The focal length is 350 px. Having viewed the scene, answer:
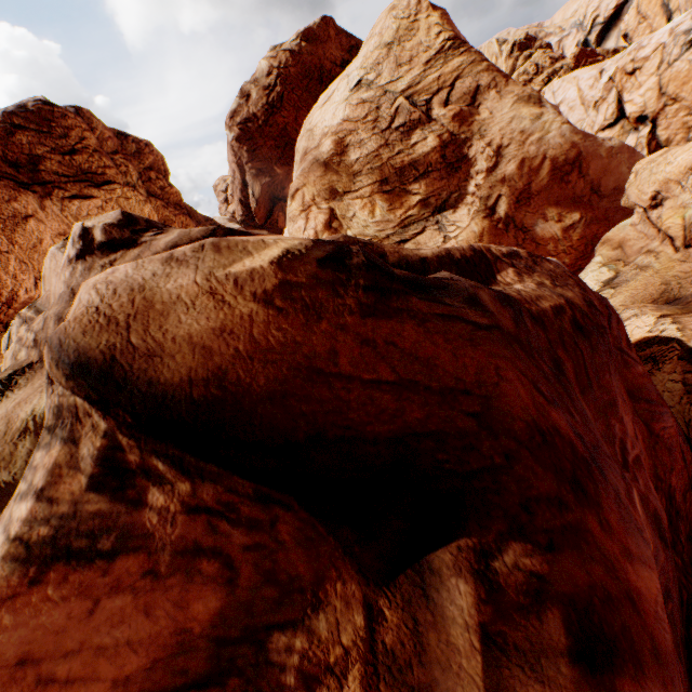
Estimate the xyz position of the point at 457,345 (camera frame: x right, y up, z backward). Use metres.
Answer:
(1.39, 0.01, -4.30)

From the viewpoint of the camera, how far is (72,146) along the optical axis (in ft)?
77.6

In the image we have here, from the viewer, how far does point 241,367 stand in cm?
381

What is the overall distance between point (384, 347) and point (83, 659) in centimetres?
398

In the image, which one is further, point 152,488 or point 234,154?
point 234,154

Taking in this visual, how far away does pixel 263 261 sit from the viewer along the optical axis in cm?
420

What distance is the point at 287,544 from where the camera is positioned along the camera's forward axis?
12.1 feet

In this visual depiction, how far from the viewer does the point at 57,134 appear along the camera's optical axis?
2328 cm

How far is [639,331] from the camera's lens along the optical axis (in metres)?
13.9

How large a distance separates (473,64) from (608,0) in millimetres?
82960

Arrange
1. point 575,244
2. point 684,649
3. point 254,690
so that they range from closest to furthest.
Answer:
point 254,690 → point 684,649 → point 575,244

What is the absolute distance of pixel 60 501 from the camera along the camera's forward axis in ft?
11.3

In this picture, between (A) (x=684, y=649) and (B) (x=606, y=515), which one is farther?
(A) (x=684, y=649)

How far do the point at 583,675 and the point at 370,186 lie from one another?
29.1 metres

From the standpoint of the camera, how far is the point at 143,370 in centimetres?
384

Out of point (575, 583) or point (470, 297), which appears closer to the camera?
point (575, 583)

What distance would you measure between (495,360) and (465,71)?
32.8 m

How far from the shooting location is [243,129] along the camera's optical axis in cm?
4534

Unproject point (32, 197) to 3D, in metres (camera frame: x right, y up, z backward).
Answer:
(-19.32, 9.18, -21.36)

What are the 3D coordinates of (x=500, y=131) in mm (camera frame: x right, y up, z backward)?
(11335, 15789, -25453)

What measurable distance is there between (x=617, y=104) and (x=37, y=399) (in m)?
59.6

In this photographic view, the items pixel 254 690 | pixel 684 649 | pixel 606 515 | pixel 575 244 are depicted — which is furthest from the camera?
pixel 575 244

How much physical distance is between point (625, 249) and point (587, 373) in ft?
55.7
